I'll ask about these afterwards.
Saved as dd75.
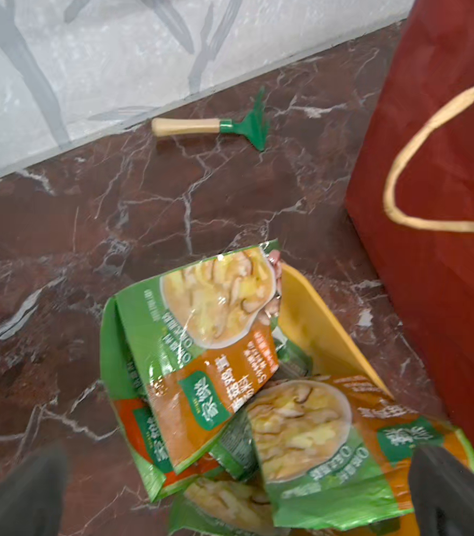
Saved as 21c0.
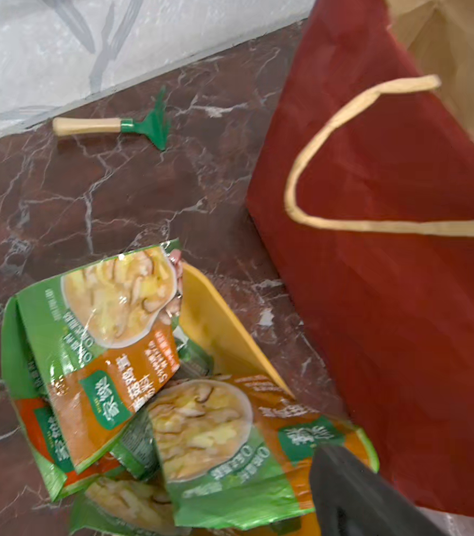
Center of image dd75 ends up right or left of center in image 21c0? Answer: left
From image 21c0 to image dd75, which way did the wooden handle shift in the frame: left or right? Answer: right
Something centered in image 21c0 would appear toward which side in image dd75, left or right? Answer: right
